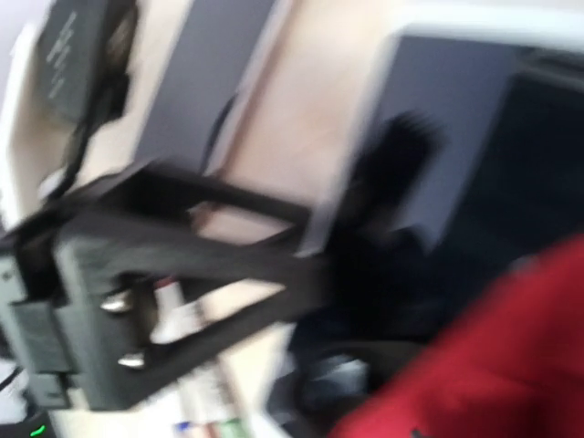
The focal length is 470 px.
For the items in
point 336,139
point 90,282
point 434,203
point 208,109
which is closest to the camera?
point 90,282

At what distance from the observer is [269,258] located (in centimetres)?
13.6

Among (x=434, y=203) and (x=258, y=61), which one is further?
(x=258, y=61)

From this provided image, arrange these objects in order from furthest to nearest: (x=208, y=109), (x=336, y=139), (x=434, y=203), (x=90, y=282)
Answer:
(x=208, y=109)
(x=336, y=139)
(x=434, y=203)
(x=90, y=282)

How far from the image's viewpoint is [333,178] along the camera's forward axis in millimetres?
199

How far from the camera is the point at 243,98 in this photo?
0.26 meters

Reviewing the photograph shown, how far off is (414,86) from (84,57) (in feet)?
0.39

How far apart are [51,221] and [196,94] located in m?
0.17

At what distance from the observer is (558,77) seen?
0.13 metres

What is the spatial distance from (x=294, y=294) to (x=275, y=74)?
138 millimetres

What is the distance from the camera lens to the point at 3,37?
0.44 meters

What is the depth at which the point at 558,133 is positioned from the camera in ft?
0.42

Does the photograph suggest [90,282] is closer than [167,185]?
Yes

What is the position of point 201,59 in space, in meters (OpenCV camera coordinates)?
(-0.058, -0.106, 0.299)

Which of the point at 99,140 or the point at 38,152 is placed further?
the point at 99,140

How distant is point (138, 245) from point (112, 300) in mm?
20

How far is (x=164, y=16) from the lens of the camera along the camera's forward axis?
35.5 centimetres

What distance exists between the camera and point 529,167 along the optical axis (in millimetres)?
135

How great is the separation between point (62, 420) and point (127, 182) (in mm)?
379

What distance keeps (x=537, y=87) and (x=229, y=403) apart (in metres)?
0.20

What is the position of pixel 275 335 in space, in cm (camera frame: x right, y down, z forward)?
(-0.6, 5.4, 21.4)

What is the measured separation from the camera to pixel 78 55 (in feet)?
0.46

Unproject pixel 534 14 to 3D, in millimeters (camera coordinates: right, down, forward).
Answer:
(81, -67, 135)
